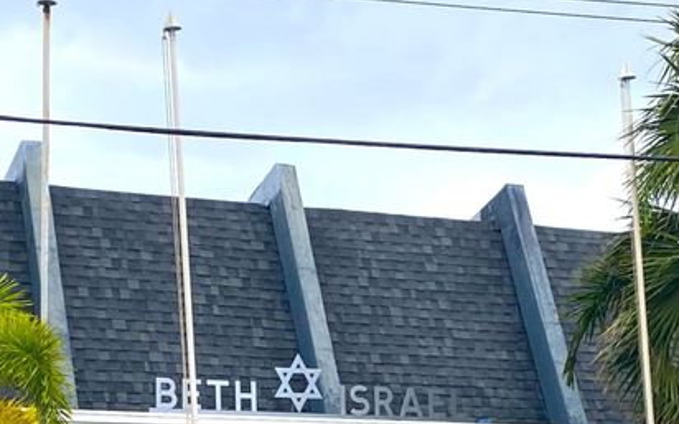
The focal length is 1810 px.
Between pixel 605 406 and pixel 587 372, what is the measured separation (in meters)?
0.56

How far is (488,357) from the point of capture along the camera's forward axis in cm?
2367

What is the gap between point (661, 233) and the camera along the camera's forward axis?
1846 centimetres

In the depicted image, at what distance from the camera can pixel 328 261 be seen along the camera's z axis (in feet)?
78.2

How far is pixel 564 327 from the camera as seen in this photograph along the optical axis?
24496 millimetres

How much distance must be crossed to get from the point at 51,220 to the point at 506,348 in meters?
6.24

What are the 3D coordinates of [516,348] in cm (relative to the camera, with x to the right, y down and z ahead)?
(233, 180, 2392)

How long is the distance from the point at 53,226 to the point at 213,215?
2242mm

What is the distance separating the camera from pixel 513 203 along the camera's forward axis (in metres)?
24.7

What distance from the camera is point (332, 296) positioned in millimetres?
23451

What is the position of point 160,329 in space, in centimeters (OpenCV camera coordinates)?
(-219, 143, 2213)

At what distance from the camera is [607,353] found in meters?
19.0

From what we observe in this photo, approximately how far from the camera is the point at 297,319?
74.8ft

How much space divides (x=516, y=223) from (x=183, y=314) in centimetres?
644

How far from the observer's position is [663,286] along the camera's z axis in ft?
60.0

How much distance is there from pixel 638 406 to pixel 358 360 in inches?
183

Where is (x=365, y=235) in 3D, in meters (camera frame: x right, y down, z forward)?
(0.34, 0.31, 24.34)
